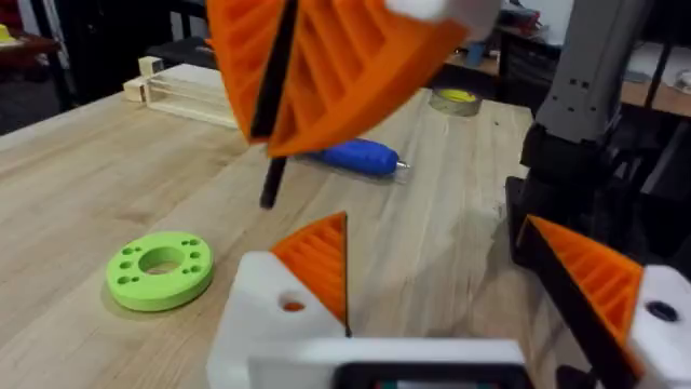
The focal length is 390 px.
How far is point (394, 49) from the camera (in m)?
0.100
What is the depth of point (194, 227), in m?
0.430
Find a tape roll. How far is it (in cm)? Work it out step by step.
Position in the image: (457, 103)
Edges: (431, 98), (479, 106)
Span in pixels = sqrt((479 - 431)^2 + (106 - 98)^2) = 49 px
Physical span: about 9.9 cm
Distance from the camera = focal length * physical span / span in pixels = 390 * 9.9 / 49 = 78.8 cm
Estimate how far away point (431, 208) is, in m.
0.511
